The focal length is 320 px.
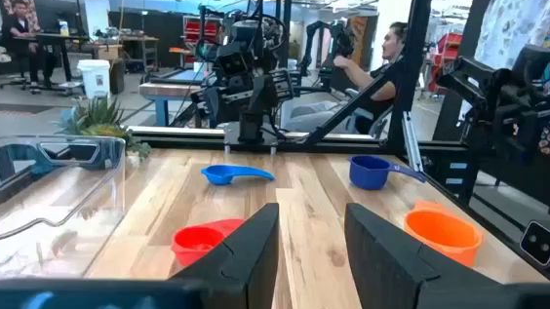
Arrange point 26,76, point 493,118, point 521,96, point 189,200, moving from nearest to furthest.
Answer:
point 189,200 < point 521,96 < point 493,118 < point 26,76

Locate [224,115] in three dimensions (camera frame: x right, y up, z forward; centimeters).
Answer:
(-9.1, 7.1, 58.4)

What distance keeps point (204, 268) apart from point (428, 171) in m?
0.846

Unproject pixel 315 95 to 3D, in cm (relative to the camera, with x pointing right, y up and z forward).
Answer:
(23.7, 34.6, 184.5)

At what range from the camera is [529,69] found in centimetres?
69.5

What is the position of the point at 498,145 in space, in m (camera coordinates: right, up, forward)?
(0.576, 0.023, 0.784)

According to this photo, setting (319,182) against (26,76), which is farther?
(26,76)

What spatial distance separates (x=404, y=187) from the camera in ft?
1.950

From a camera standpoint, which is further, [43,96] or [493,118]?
[43,96]

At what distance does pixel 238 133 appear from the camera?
0.786m

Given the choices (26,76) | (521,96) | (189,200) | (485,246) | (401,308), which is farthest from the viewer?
(26,76)

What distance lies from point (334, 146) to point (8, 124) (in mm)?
3981

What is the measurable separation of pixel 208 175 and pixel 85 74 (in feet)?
14.612

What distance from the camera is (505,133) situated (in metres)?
0.761

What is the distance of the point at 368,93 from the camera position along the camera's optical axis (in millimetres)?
765

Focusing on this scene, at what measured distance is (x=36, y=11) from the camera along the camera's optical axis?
14.062ft

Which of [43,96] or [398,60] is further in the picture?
[43,96]

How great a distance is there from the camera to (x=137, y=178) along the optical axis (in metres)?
0.580

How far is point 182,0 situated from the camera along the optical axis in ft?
13.751

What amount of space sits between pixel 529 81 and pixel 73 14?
517.9 centimetres

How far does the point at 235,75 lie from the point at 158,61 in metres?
4.292

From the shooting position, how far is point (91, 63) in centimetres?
417.4

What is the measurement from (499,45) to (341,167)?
115.31 inches
